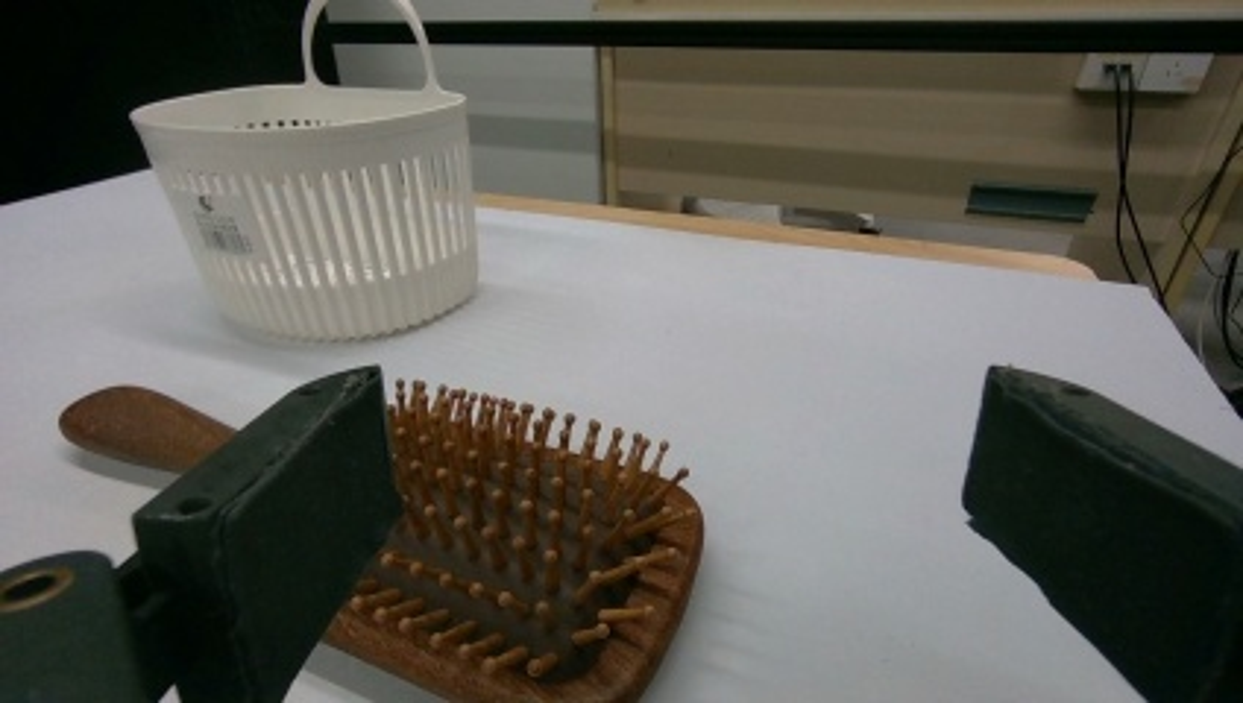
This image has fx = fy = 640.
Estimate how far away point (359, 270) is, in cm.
28.5
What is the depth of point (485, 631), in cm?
15.0
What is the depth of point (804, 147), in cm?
136.0
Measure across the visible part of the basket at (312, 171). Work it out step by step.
Actual span ≈ 14.1 cm
Edges: (186, 242), (465, 118)
Apparent span = sqrt((465 - 186)^2 + (242 - 118)^2) = 305 px
